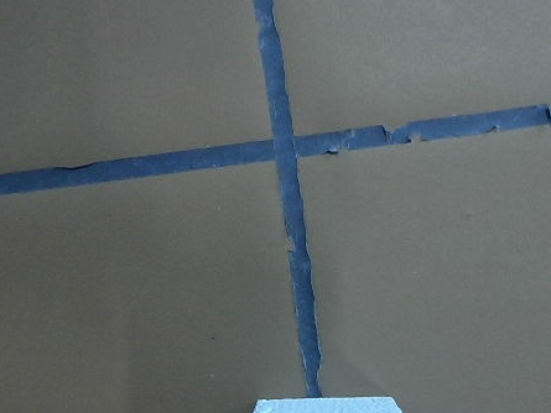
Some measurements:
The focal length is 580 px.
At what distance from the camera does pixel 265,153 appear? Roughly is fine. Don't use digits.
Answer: Eleven inches
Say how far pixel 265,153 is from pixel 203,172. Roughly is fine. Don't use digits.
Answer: One inch
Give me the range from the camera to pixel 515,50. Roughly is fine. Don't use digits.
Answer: Eleven inches
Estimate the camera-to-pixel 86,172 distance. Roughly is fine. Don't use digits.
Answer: Eleven inches
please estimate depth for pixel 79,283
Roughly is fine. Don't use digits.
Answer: Ten inches
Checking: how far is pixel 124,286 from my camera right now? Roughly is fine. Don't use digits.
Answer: Ten inches
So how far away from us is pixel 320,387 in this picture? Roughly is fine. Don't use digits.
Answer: Ten inches
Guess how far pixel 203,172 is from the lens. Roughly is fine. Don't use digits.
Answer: Eleven inches
